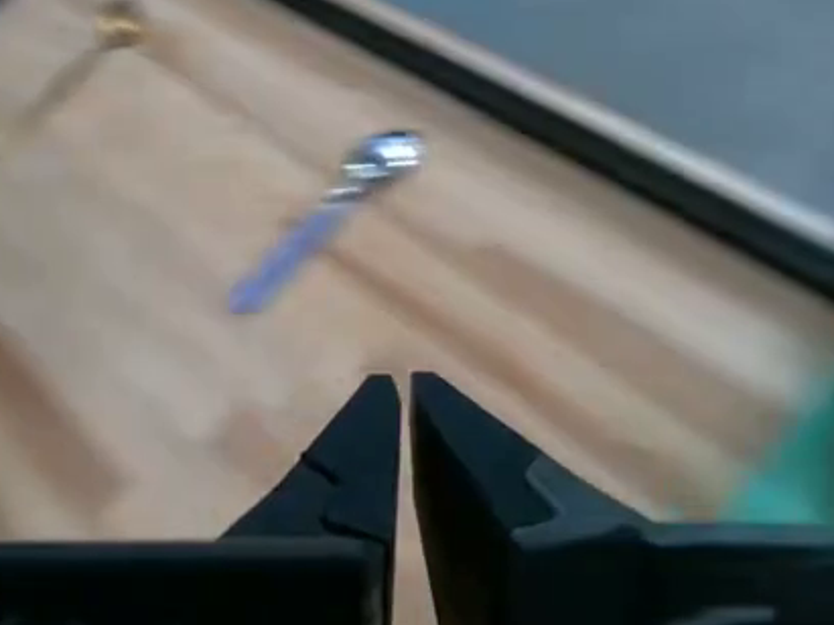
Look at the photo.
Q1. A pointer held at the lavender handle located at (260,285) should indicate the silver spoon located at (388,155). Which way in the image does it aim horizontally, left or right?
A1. right

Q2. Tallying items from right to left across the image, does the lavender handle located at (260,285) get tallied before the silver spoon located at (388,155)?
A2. no

